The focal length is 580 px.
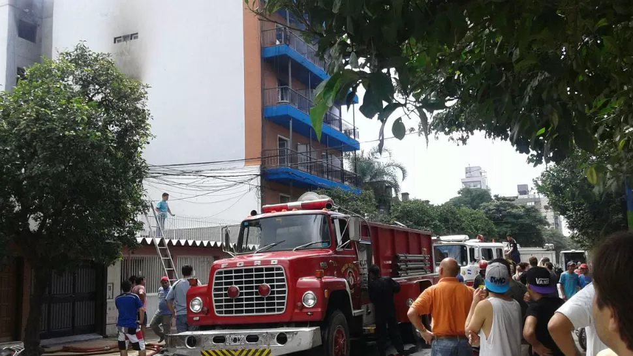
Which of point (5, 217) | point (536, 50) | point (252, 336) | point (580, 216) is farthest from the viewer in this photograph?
point (580, 216)

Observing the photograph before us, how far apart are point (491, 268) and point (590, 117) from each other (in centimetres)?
226

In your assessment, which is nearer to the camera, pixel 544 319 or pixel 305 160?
pixel 544 319

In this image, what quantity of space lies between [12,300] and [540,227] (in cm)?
5899

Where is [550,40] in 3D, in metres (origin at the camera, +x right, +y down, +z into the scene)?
(1.61, -0.94, 3.99)

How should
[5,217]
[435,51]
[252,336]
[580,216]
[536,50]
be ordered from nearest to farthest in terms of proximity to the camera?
[435,51] < [536,50] < [252,336] < [5,217] < [580,216]

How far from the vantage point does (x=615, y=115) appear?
5.54m

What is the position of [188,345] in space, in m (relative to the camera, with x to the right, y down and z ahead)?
(-1.93, 2.53, 8.78)

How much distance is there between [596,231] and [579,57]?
21535mm

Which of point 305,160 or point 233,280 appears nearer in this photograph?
point 233,280

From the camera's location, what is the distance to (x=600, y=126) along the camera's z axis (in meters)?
5.82

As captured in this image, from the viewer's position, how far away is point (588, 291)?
3598 millimetres

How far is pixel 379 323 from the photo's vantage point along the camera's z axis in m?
10.4

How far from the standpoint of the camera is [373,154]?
33531 mm

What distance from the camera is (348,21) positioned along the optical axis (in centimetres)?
312

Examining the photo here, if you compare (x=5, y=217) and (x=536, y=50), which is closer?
(x=536, y=50)

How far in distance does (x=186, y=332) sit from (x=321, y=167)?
21.4 m

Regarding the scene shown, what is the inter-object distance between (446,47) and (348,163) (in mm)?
28683

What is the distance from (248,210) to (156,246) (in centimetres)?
1047

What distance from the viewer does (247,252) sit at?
10.4 meters

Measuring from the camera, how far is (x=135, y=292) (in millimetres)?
13016

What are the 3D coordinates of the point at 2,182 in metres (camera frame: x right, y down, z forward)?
(-5.78, 0.08, 10.71)

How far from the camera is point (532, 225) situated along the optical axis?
62.4m
